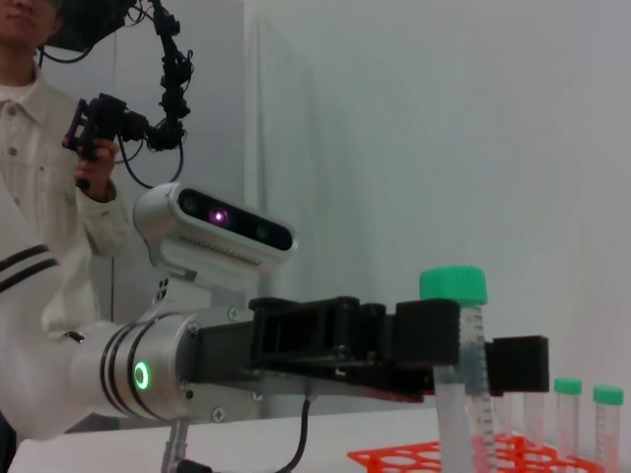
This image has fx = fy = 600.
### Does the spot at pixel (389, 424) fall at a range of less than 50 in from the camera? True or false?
True

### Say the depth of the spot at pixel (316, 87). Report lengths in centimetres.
It's roughly 141.9 cm from the lens.

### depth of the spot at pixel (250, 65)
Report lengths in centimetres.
Roughly 179.5 cm from the viewpoint.

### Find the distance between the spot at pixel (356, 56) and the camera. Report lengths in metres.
Estimated at 1.253 m.

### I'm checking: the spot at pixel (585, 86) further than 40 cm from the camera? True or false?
True

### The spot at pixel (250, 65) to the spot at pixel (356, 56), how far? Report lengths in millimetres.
627 mm

